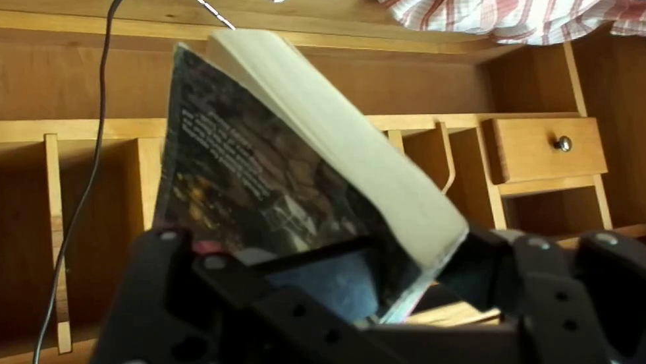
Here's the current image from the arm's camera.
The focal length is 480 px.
- When you look at this picture and think about how far things are from the camera, which would you say is nearer, the spot at [301, 242] or the spot at [414, 341]?
- Pretty sure it's the spot at [414, 341].
- When you look at this picture and think about how far things are from the camera, which would you say is nearer, the spot at [437, 341] or the spot at [180, 237]?
- Pretty sure it's the spot at [437, 341].
- When you look at this picture and think about how far things are from the camera, which would you say is nearer, the spot at [496, 292] or the spot at [616, 189]?
- Pretty sure it's the spot at [496, 292].
- How far off is the spot at [8, 80] from whoever took this picture? No need to be exact.
- Maybe 48 cm.
- Work out how far the spot at [414, 341] is from the spot at [496, 292]. No need to be exact.
- About 5 cm apart.
